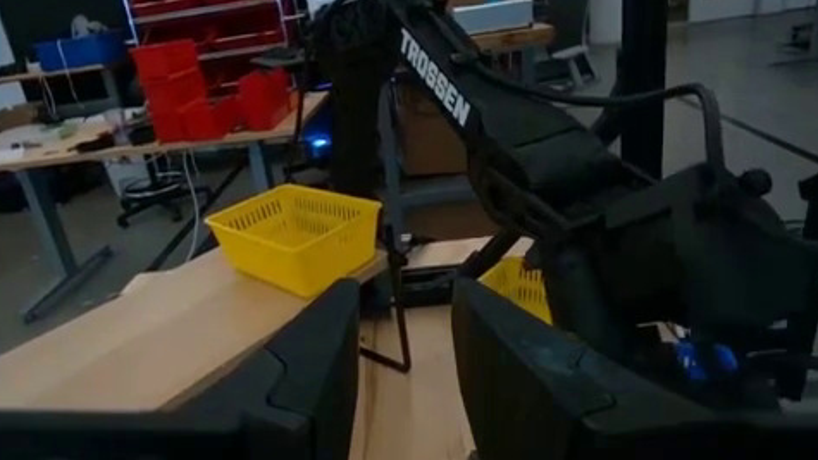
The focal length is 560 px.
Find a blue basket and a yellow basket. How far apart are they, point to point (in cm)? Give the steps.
Blue basket: at (102, 49), depth ≈ 365.7 cm
Yellow basket: at (274, 226), depth ≈ 60.7 cm
Offset in the image plane ≈ 195.7 cm
Depth offset = 365.7 - 60.7 = 305.0 cm
Distance = √(offset in the image plane² + depth offset²) = √(195.7² + 305.0²) = 362.4 cm
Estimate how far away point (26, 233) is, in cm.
379.0
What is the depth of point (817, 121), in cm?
353.4
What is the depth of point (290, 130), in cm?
214.8
